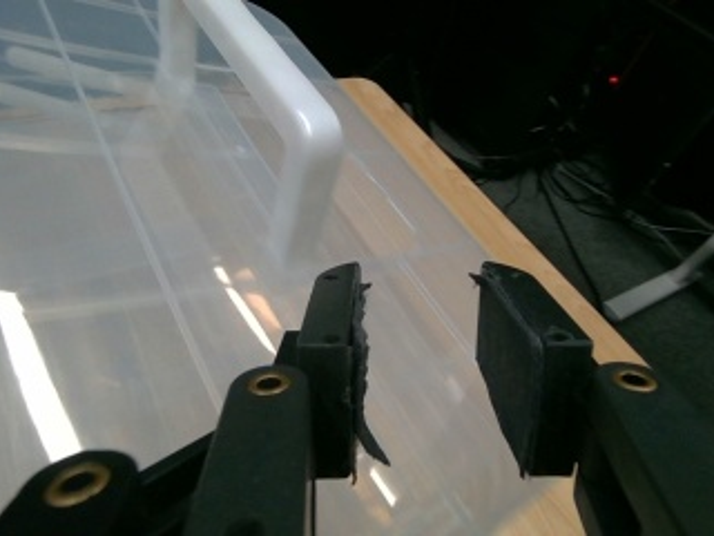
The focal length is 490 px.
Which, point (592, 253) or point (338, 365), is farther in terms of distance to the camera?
point (592, 253)

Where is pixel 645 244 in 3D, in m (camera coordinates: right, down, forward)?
(1.015, -0.083, 1.649)

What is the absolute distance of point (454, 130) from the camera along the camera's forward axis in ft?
5.782

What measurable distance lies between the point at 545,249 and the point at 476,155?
1.471 feet

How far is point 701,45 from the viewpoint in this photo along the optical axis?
0.880 m

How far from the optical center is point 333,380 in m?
0.075

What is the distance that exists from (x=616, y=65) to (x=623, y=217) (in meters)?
0.558

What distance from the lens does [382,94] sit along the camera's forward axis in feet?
2.059

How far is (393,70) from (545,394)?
5.162 feet

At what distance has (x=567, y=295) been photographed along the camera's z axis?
0.463 metres

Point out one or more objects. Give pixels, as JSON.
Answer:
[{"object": "handle", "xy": [280, 123]}, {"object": "clear lid", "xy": [134, 293]}]

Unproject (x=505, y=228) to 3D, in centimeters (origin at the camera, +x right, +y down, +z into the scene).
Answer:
(15.7, -4.1, 50.7)

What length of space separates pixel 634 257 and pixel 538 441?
1.766m

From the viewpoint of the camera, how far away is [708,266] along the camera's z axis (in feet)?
5.374

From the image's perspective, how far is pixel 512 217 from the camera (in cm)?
158.8

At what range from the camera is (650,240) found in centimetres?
167.4

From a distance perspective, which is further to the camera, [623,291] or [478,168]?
[478,168]

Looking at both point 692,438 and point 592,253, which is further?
point 592,253
